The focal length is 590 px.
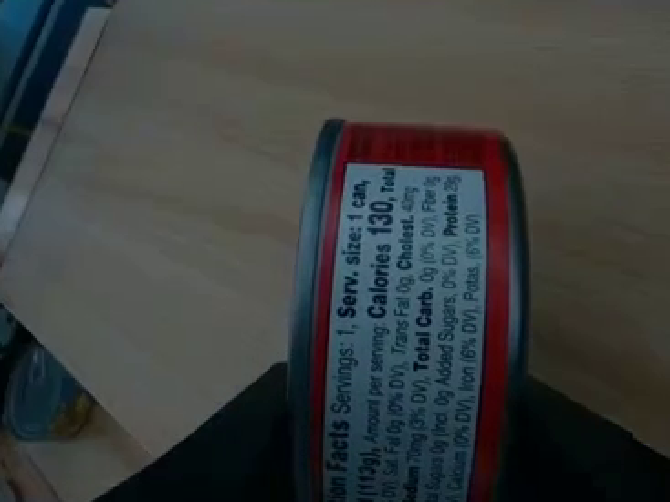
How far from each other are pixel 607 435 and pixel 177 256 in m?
0.200

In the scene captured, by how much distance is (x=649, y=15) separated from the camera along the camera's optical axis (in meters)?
0.162

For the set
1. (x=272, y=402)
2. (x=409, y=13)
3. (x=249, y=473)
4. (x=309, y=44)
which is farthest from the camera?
(x=309, y=44)

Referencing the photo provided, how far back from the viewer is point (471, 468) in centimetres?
7.9

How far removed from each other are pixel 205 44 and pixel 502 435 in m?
0.245

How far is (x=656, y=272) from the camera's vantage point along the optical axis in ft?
0.467

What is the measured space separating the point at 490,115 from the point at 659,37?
48mm

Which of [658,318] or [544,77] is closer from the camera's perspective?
[658,318]

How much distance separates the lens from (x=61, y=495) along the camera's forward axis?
47.8 cm

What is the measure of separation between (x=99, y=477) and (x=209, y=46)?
35.4 centimetres

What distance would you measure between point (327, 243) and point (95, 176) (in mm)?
247

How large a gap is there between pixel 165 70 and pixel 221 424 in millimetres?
248

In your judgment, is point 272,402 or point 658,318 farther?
point 658,318

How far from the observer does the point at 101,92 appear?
313 mm

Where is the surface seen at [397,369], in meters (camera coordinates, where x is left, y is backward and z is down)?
(-0.008, -0.078, 0.016)

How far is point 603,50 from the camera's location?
0.167 meters

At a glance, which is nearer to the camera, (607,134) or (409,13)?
(607,134)

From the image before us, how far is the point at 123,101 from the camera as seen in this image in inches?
11.80

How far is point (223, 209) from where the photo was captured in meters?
0.238

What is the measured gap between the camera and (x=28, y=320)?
29.5 centimetres

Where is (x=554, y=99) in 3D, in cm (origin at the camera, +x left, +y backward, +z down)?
(-6.2, -17.1, -4.3)

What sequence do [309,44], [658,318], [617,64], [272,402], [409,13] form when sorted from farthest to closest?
[309,44] → [409,13] → [617,64] → [658,318] → [272,402]

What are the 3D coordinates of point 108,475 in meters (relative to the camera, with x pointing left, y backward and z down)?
(0.177, -0.451, 0.176)
